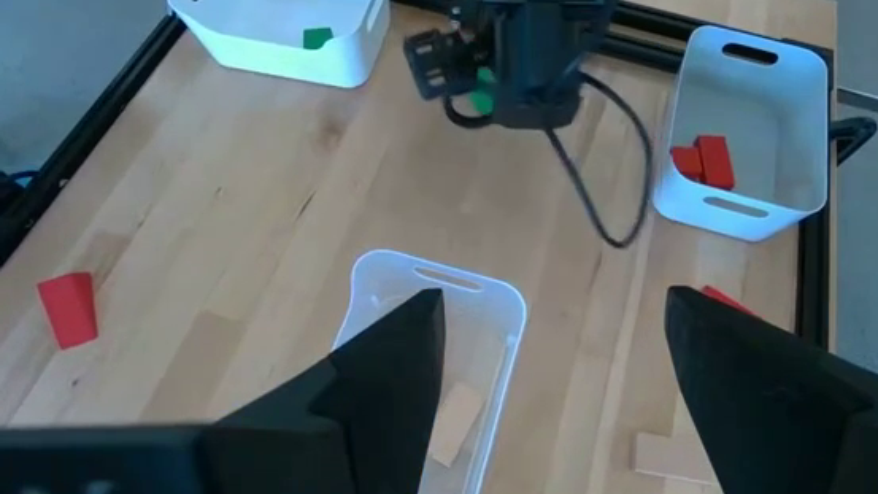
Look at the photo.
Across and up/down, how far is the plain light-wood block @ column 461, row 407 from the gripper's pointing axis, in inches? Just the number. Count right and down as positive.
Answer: [-1.9, 9.0]
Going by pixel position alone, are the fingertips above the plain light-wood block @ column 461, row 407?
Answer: yes
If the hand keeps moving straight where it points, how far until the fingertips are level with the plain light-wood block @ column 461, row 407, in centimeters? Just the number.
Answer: 24.6
